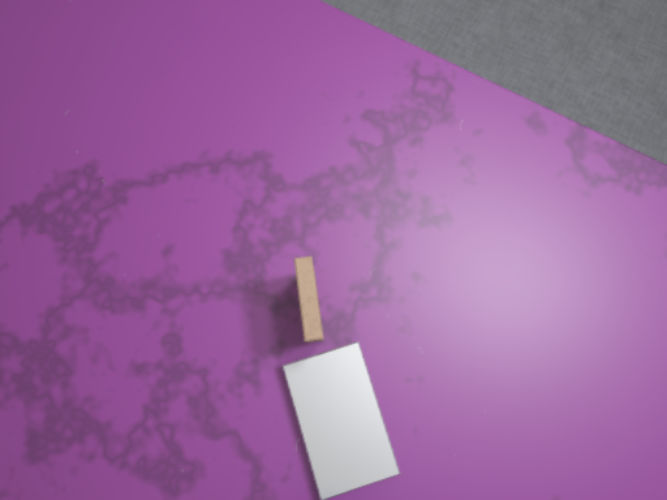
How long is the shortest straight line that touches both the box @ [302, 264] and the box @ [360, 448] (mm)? 6 mm
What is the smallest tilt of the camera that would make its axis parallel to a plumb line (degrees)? 11°
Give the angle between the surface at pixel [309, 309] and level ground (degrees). 0°
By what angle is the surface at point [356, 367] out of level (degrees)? 0°
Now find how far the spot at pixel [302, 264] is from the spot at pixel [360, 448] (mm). 102 mm
